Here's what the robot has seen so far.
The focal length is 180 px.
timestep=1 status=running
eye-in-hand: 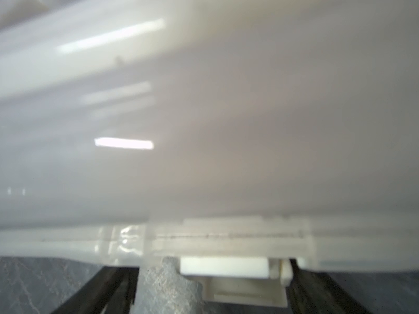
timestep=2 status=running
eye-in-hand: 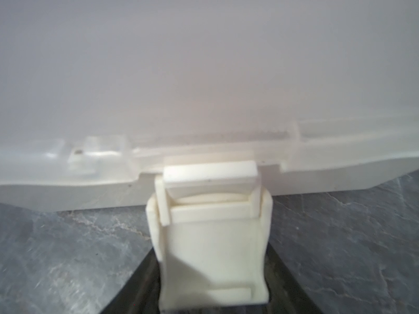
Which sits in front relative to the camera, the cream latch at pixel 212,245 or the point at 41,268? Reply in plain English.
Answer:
the cream latch at pixel 212,245
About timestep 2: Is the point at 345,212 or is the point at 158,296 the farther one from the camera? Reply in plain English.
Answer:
Probably the point at 345,212.
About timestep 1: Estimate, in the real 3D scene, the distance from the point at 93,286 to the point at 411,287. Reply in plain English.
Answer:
I get 15.8 centimetres.
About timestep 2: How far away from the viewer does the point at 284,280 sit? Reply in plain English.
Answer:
Close to 7.1 centimetres.
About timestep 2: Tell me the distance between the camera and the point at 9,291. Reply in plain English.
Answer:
Looks like 10.4 centimetres.
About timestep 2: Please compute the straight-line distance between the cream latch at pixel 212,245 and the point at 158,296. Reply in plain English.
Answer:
approx 3.9 centimetres
